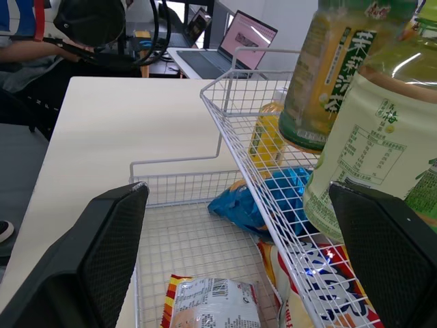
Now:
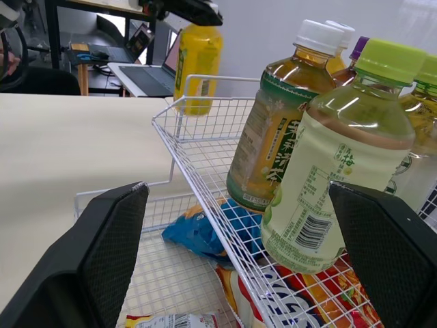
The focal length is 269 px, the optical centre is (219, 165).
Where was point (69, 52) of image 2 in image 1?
[133, 39]
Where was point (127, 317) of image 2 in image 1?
[171, 276]
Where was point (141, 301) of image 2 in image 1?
[185, 264]
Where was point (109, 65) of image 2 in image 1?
[168, 50]
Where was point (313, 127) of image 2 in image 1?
[358, 84]
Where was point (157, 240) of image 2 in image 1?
[203, 212]
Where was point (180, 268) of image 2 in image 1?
[223, 240]
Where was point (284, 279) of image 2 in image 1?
[325, 256]
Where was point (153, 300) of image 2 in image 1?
[196, 265]
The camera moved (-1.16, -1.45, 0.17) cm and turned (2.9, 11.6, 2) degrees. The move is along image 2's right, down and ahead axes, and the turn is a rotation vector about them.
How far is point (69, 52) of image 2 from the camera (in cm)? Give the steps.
In image 1: (133, 39)
Lens distortion: small
Corrected for the turn = (133, 39) rotated by (-2.9, -11.6, -2) degrees = (66, 49)
Disparity in x = 66 - 69 = -3 px, too small to triangulate
Depth ≈ 149.7 cm
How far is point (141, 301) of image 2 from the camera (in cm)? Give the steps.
In image 1: (185, 264)
Lens distortion: small
Corrected for the turn = (185, 264) rotated by (-2.9, -11.6, -2) degrees = (130, 287)
Disparity in y = 287 - 301 = -14 px
Pixels from centre = 287 - 165 = 122 px
Depth = (focal length * move down - pixels from centre * move ahead) / disparity = (269 * (-1.45) - 122 * 0.17) / (-14) = (-390.05 - 20.74) / (-14) = -410.79 / (-14) = 29.3 cm
